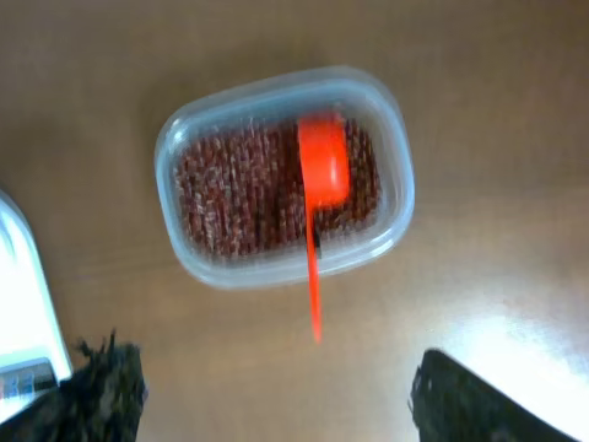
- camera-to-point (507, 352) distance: 12.7 inches
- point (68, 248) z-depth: 13.2 inches
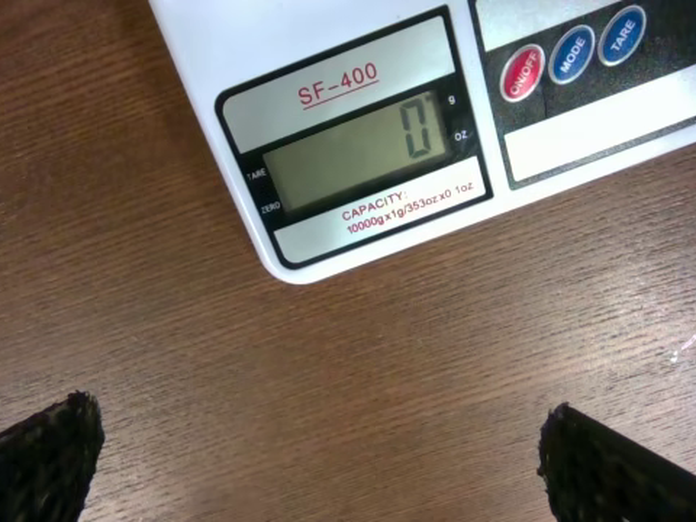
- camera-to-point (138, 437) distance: 6.9 inches
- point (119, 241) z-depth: 6.3 inches
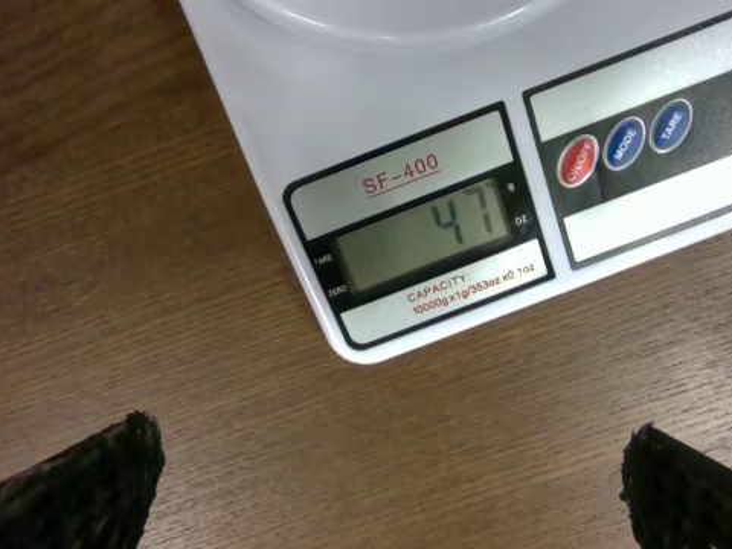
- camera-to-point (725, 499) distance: 2.6 inches
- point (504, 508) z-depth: 7.1 inches
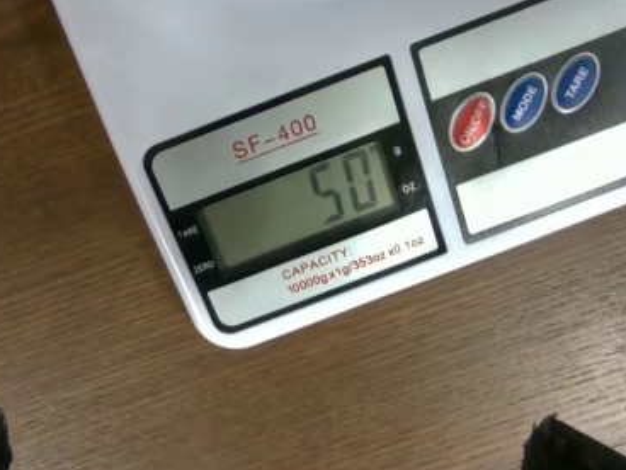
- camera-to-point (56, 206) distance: 6.4 inches
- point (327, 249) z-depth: 6.1 inches
